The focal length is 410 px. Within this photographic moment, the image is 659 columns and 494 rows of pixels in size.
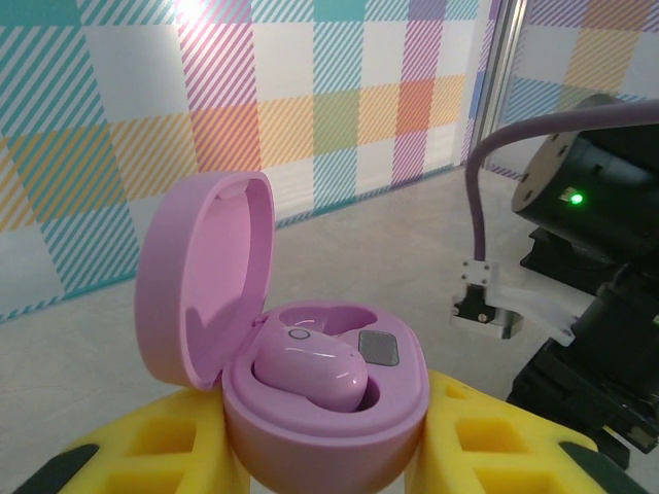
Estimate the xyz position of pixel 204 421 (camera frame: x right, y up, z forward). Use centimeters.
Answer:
(-2.0, -2.9, 6.7)

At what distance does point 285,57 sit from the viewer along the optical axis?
1.647ft

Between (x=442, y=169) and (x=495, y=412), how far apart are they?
804 mm

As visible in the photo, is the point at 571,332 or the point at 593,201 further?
the point at 571,332

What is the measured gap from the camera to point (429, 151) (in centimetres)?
77.0

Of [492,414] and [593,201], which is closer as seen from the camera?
[492,414]

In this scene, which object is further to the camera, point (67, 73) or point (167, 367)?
point (67, 73)

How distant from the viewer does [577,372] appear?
20.9 centimetres

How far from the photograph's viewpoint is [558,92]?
0.716 meters

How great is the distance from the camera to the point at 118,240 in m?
0.465

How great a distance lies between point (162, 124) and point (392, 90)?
1.209ft

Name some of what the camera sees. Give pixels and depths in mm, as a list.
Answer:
- pink charging case (330,433): 60 mm

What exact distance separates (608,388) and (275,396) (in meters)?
0.214

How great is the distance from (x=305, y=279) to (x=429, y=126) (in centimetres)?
43.2

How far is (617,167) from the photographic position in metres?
0.184

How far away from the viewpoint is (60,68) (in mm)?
366

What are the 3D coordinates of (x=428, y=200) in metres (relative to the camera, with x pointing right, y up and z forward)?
(0.172, 0.079, 0.662)

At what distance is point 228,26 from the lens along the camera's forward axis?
1.453 ft
